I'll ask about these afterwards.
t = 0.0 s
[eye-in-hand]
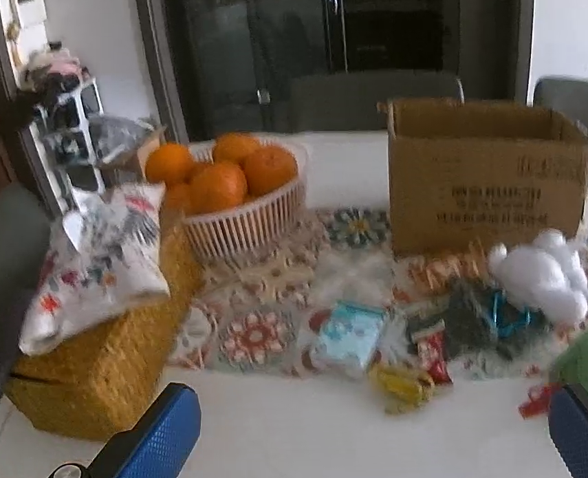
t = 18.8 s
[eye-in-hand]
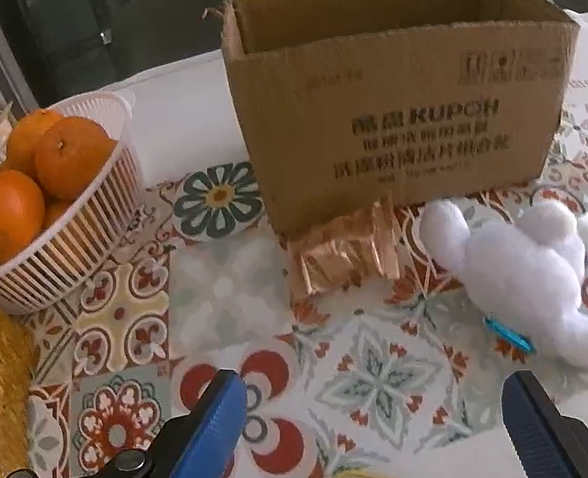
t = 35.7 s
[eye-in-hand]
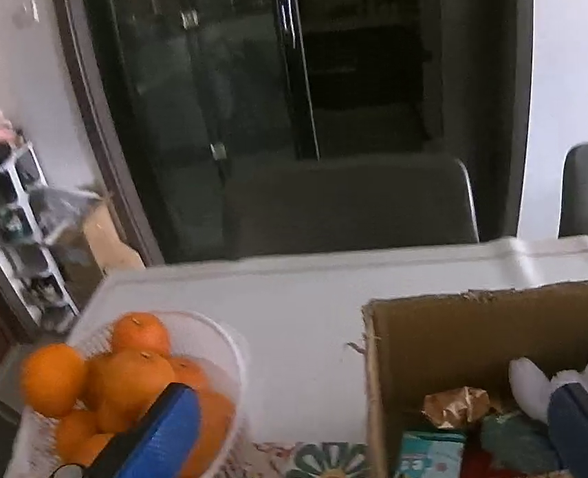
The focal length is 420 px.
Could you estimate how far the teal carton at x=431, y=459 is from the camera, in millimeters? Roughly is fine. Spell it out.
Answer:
two hundred eighty-eight millimetres
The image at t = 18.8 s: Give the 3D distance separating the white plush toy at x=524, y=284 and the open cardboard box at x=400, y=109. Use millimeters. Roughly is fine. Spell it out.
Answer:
one hundred thirty-one millimetres
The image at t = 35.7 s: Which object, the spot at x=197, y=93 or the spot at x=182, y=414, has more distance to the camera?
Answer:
the spot at x=197, y=93
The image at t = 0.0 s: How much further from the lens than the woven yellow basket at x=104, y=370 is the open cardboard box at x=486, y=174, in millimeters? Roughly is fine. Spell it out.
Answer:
ninety-three millimetres
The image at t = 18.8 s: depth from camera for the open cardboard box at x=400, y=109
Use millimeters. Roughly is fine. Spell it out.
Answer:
two hundred fifty-one millimetres
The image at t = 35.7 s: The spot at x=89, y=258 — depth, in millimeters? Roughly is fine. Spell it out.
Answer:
one thousand five hundred fifty-two millimetres
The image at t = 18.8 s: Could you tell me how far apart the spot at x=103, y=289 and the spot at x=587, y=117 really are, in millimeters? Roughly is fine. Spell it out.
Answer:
five hundred eighteen millimetres
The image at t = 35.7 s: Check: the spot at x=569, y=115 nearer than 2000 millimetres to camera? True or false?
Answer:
true
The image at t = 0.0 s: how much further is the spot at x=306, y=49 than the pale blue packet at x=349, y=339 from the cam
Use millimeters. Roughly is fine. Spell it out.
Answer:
one thousand two hundred sixty millimetres
